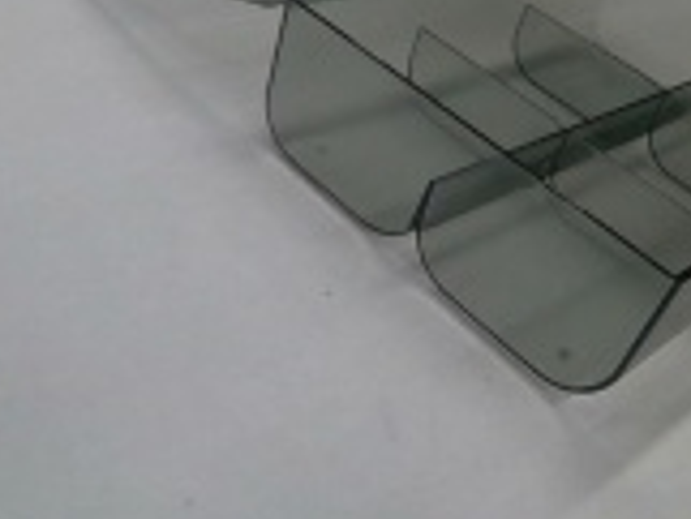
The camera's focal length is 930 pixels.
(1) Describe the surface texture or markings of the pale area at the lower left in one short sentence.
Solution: It looks plain and mostly smooth, with a few tiny dark specks.
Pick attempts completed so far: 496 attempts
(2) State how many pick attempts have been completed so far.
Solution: 496 attempts
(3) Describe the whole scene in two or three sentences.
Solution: A smoky grey, see-through plastic item with rounded compartments and thin dividers sits at the upper right, partly cut off by the edge of the photo. It rests on a plain, pale surface that fills most of the rest of the view. The picture is slightly blurry.
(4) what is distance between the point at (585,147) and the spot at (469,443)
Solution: Approximately 11.6 cm.
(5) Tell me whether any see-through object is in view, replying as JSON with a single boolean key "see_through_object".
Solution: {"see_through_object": true}
